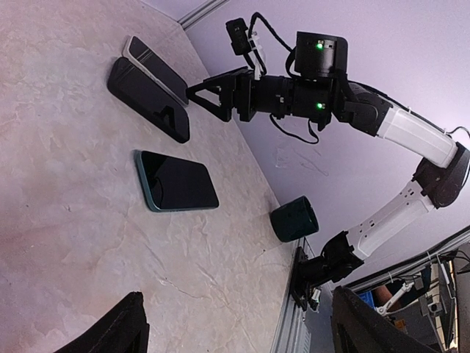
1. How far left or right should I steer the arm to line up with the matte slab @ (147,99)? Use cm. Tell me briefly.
I'd say 11.8 cm to the left.
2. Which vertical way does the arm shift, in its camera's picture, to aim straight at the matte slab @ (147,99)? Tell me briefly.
Go up to aim at the matte slab @ (147,99).
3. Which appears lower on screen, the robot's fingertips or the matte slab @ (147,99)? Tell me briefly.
The robot's fingertips are lower in the photo.
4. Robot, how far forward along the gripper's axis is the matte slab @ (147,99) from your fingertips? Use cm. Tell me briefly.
It's 27.7 cm.
